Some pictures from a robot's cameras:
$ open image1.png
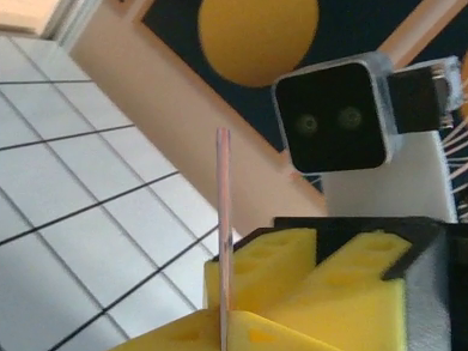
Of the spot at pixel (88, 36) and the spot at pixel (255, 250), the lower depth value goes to the spot at pixel (255, 250).
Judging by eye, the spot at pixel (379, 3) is 62.5 centimetres from the camera.
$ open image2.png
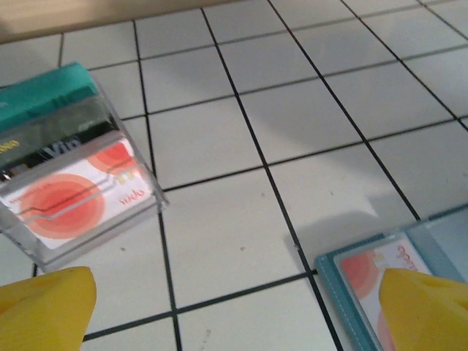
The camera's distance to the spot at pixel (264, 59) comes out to 35.0 centimetres.
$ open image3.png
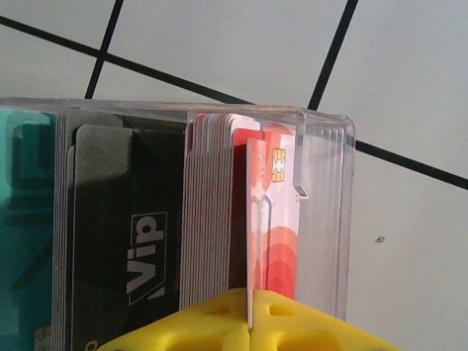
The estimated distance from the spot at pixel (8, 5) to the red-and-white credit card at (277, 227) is 17.4 centimetres.
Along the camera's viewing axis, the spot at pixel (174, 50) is 17.3 centimetres out.
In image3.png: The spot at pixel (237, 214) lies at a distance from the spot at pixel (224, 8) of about 10.0 centimetres.
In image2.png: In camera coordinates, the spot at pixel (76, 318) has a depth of 8.5 centimetres.
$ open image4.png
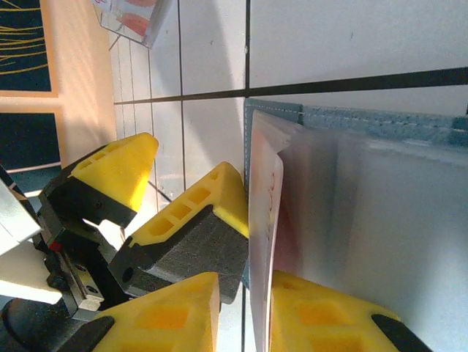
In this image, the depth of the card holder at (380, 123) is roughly 8.2 centimetres.
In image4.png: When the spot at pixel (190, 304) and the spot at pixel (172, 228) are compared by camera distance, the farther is the spot at pixel (172, 228).
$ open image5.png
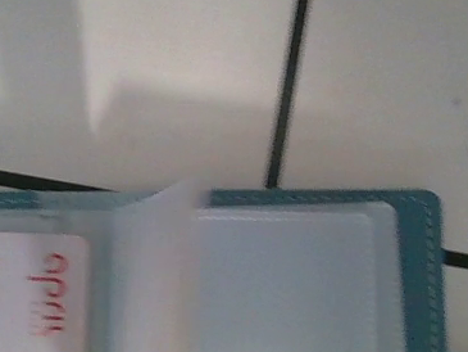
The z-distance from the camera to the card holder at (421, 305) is 12.5 centimetres.
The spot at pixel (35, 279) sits 11.7 centimetres from the camera.
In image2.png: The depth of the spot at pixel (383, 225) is 22.7 centimetres.
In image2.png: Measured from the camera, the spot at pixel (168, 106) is 31.2 centimetres away.
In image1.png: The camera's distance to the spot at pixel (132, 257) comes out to 49.7 centimetres.
